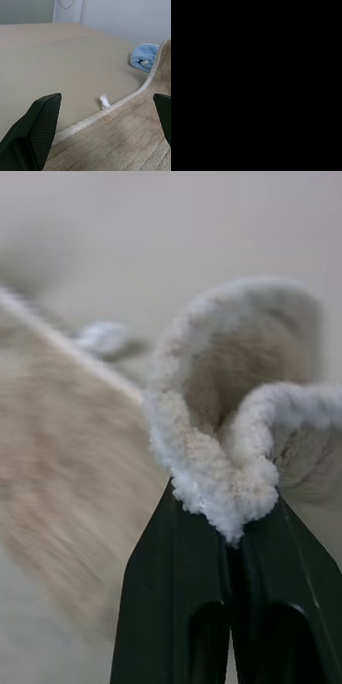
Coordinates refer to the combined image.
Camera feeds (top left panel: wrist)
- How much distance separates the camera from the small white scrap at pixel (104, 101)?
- The small white scrap at pixel (104, 101) sits 8.6 inches from the camera.
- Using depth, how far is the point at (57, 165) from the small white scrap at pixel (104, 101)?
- The actual distance between the point at (57, 165) and the small white scrap at pixel (104, 101) is close to 4.6 inches.
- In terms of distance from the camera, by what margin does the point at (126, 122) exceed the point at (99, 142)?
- Relative to the camera, the point at (126, 122) is deeper than the point at (99, 142) by 1.3 inches.
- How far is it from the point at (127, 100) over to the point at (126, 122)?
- distance from the point at (127, 100) to the point at (126, 122) is roughly 2.2 inches
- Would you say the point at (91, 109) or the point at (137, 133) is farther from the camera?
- Looking at the point at (91, 109) and the point at (137, 133), the one further back is the point at (91, 109).
